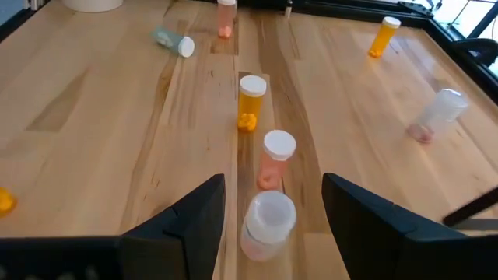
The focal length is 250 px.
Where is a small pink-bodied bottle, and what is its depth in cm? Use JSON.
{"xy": [278, 140], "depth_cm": 20.2}
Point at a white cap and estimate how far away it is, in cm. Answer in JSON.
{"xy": [253, 82], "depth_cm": 24.7}
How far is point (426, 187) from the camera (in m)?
0.268
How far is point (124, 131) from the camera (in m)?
0.262
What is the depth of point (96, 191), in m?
0.217
